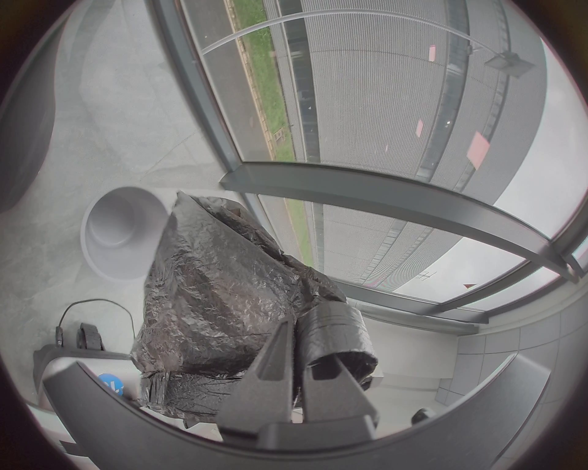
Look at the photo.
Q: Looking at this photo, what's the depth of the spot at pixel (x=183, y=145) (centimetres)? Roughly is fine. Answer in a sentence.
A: The distance between the lens and the spot at pixel (x=183, y=145) is 50 cm.
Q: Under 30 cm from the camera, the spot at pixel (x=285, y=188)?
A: nope
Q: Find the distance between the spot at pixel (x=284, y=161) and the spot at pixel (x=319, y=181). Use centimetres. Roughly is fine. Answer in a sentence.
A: The estimated distance from the spot at pixel (x=319, y=181) to the spot at pixel (x=284, y=161) is 22 cm.
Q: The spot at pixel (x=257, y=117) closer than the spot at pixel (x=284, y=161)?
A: yep
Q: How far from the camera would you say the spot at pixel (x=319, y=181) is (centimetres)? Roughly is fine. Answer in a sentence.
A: Seen from the camera, the spot at pixel (x=319, y=181) lies at a depth of 59 cm.
